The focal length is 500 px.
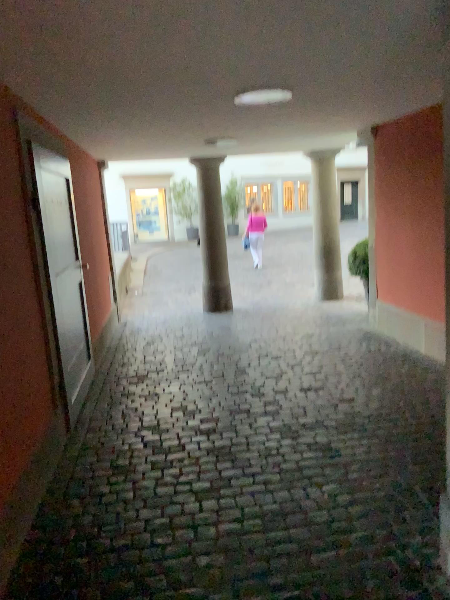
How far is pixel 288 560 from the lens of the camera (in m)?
1.89

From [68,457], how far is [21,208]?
1390mm

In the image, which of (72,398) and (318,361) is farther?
(318,361)

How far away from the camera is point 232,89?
3262 mm

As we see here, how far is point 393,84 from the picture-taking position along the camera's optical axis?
3.42m

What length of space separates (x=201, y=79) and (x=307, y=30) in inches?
36.6

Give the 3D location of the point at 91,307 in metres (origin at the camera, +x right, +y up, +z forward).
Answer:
(-1.31, -0.13, 4.92)

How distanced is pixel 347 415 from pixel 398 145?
265cm

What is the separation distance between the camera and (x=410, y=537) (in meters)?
1.99

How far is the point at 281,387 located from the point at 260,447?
94 centimetres

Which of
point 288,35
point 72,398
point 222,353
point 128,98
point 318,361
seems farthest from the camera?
point 222,353

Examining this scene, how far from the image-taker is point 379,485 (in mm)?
2365

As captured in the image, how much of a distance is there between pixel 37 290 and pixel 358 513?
194cm

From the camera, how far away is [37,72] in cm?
253

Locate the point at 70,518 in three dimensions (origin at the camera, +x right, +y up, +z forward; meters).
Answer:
(-0.70, -1.02, 2.26)

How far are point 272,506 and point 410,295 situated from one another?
315cm

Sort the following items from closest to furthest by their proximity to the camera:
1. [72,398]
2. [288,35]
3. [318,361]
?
1. [288,35]
2. [72,398]
3. [318,361]

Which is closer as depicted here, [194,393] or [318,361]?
[194,393]

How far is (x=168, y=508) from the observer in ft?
7.49

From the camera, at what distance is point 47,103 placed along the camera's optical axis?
3195 mm

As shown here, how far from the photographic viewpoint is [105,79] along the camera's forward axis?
2779 millimetres

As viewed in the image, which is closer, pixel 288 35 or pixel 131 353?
pixel 288 35

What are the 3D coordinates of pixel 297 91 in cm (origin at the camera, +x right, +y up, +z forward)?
(52, 142, 350)
